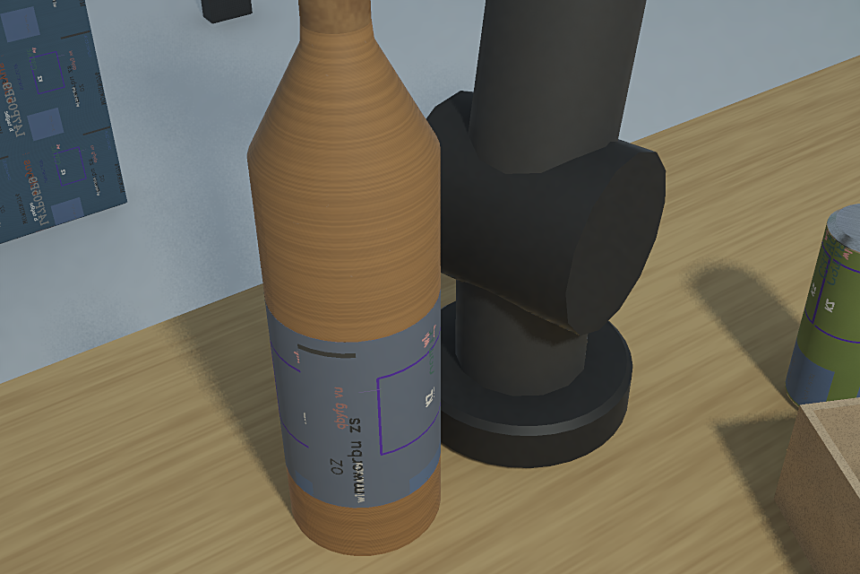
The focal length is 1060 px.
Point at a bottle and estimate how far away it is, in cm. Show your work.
Pixel: (352, 285)
Edges: (262, 278), (440, 278)
Size in the image = 440 − 262 = 178 px
Actual size ≈ 8.4 cm
Depth = focal length × actual size / size in the image = 1060 × 8.4 / 178 = 50.0 cm
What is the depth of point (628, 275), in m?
0.61
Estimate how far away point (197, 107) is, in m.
2.42
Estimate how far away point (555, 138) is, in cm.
54.6
